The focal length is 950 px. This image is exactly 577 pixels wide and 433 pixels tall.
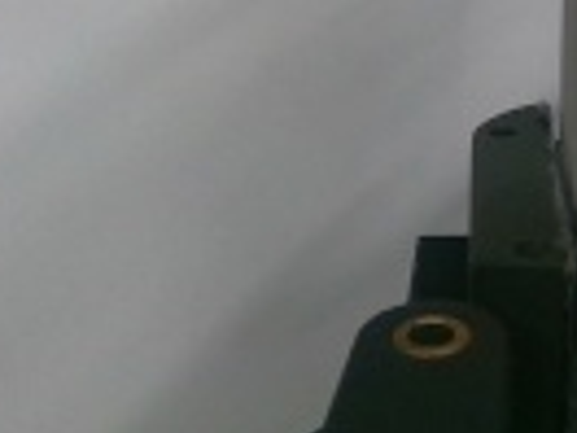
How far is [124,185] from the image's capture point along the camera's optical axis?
16.3 cm

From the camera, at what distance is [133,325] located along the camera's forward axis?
0.500ft

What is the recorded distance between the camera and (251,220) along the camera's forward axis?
0.16m

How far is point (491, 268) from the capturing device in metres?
0.07

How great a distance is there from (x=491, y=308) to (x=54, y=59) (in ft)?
0.39

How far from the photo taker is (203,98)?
0.549 ft

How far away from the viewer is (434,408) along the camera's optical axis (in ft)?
0.21

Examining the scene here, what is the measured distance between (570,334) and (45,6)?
132mm

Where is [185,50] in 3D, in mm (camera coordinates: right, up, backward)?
(-17, 29, -172)

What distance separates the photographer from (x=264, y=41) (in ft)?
0.56

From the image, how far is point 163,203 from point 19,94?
33 millimetres

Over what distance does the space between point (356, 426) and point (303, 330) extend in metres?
0.09

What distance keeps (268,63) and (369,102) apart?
0.02 meters

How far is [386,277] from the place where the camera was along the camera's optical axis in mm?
149

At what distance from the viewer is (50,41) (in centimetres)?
17.6

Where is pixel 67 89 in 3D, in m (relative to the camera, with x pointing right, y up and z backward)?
(-0.036, 0.022, -0.172)

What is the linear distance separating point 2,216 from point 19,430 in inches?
1.35

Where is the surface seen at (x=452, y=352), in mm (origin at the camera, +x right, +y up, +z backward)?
(12, -10, -69)
